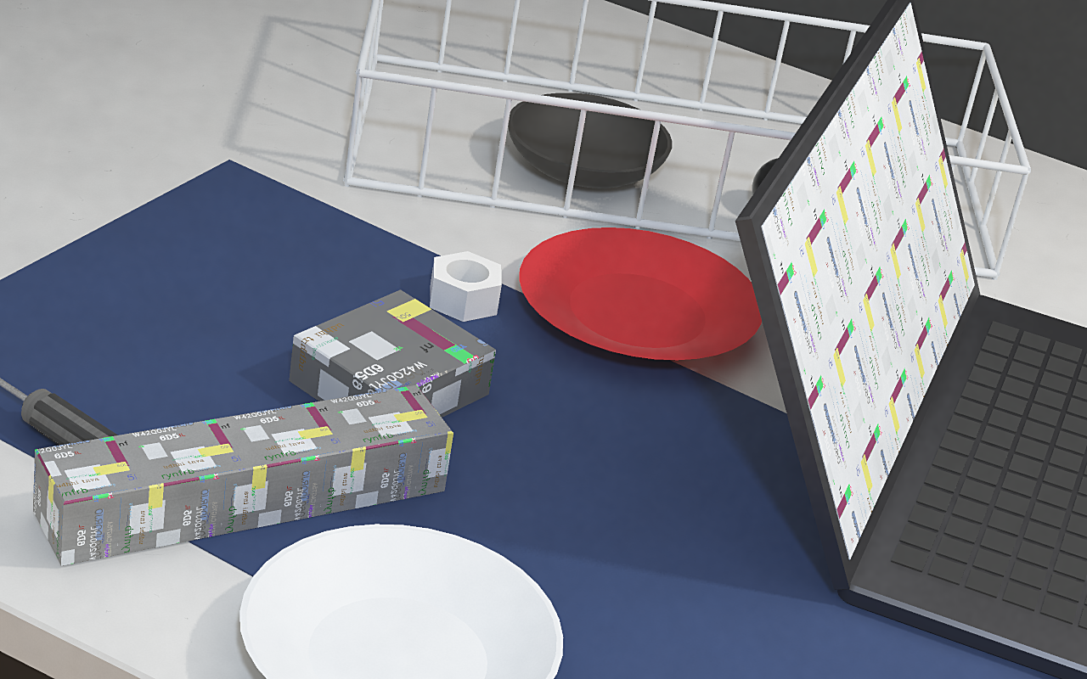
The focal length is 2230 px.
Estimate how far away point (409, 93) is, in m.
1.49
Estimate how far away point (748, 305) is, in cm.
128.8
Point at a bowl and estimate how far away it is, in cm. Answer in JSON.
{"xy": [602, 142], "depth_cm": 145.8}
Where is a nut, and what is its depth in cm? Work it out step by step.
Location: (465, 286)
Edge pixels: (430, 281), (499, 291)
Apparent size = sqrt((499 - 430)^2 + (291 - 281)^2) = 70 px
Physical size ≈ 3.9 cm
Distance from the camera = focal length * physical size / apparent size = 2230 * 3.9 / 70 = 124.2 cm
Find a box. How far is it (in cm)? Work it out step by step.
Location: (238, 473)
Edge pixels: (33, 510), (451, 439)
Apparent size = sqrt((451 - 33)^2 + (510 - 439)^2) = 424 px
Physical size ≈ 20.4 cm
Distance from the camera = focal length * physical size / apparent size = 2230 * 20.4 / 424 = 107.3 cm
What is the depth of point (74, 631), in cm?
99.5
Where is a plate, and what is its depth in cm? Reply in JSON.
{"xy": [640, 294], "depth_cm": 130.3}
